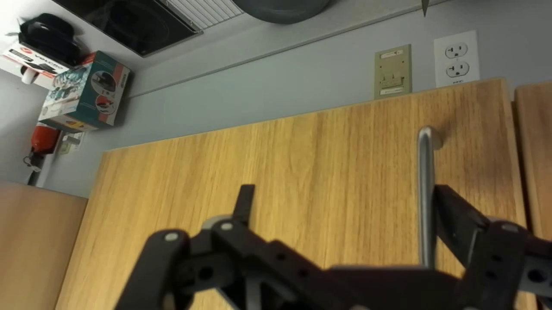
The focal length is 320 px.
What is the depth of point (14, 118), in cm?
136.8
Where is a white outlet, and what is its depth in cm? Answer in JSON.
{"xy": [456, 60], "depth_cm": 58.2}
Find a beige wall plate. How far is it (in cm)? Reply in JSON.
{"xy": [393, 71], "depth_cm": 64.5}
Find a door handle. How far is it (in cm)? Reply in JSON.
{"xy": [426, 202], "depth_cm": 15.9}
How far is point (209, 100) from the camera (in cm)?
95.9
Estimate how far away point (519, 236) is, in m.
0.109
